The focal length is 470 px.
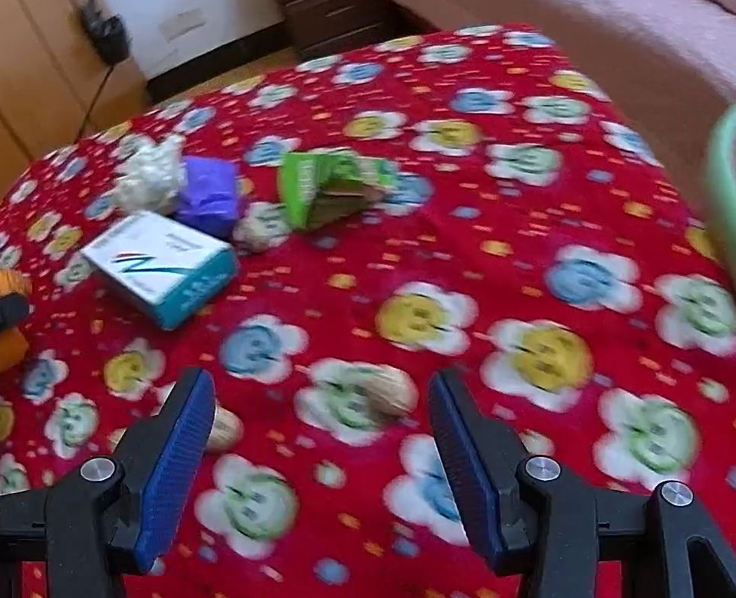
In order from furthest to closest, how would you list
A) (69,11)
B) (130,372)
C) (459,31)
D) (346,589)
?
1. (69,11)
2. (459,31)
3. (130,372)
4. (346,589)

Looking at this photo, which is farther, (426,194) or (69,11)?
(69,11)

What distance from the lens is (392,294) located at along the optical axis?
207 millimetres

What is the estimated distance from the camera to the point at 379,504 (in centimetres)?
15.3

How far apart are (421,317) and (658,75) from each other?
0.62m

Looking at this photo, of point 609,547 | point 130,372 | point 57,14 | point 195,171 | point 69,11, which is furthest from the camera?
point 69,11

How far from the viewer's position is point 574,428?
15.0 cm

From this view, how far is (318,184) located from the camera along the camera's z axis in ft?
0.83

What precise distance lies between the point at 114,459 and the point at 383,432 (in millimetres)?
109

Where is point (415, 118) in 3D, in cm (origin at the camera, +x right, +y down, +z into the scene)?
(3.2, -11.5, 28.8)

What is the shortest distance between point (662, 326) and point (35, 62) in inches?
49.83

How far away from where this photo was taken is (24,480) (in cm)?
18.3

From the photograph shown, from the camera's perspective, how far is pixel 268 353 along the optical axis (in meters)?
0.20

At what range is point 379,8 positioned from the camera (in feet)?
4.96

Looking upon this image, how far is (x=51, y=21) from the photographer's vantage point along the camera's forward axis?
94.1 centimetres

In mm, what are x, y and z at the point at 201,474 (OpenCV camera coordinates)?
(-65, 72, 173)

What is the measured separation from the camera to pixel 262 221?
262 millimetres

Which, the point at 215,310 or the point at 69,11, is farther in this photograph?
the point at 69,11

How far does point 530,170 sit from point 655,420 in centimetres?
14.2

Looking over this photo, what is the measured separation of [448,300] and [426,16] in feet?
4.52

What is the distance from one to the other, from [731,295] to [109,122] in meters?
1.52

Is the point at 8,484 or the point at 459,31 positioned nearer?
the point at 8,484

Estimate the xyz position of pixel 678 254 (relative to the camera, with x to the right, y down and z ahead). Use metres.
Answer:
(0.136, -0.015, 0.173)
